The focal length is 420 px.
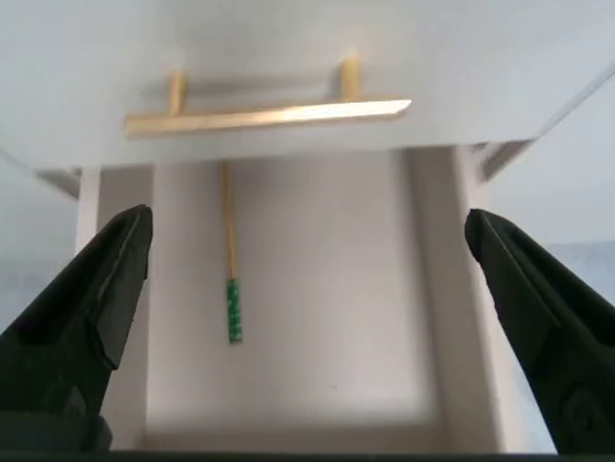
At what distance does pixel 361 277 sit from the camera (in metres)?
0.49

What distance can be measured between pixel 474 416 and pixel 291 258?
243 mm

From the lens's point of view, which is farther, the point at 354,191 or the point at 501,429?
the point at 354,191

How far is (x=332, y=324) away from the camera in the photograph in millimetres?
483

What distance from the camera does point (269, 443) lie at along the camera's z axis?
0.46 m

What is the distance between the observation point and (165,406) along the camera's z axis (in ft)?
1.52

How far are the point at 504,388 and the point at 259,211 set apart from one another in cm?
30.9

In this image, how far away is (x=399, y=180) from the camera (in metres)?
0.51

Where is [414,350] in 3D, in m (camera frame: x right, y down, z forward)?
(0.117, 0.132, 0.470)

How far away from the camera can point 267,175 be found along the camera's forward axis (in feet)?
1.69

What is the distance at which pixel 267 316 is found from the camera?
48.7 cm

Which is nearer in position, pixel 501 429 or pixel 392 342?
pixel 501 429

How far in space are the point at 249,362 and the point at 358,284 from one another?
153mm

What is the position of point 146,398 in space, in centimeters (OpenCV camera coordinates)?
(-18.1, 18.8, 46.0)

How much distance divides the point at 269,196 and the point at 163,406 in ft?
0.89

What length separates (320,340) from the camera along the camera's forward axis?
1.572 ft

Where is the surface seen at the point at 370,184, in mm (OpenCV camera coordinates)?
(74, -55, 505)

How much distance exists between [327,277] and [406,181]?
14.7 centimetres

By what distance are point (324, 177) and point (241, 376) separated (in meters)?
0.25

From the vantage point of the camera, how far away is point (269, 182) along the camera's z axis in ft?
1.68
